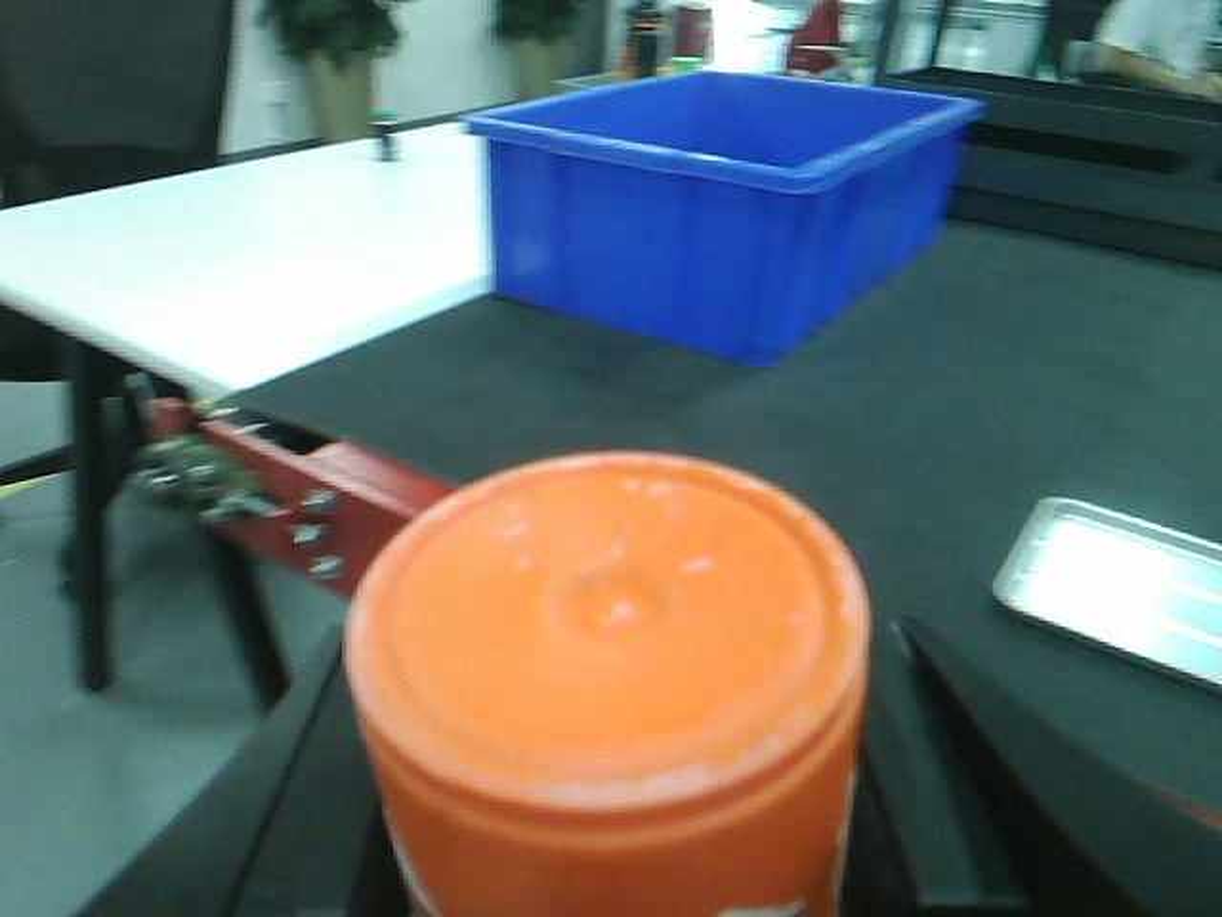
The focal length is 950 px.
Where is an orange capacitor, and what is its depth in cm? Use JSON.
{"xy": [611, 652], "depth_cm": 7.8}
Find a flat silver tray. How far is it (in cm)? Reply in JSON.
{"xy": [1117, 595], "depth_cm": 56.6}
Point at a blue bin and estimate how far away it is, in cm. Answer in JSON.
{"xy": [716, 201], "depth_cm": 79.6}
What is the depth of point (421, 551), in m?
0.088
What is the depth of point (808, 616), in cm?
8.0
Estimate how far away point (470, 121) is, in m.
0.843
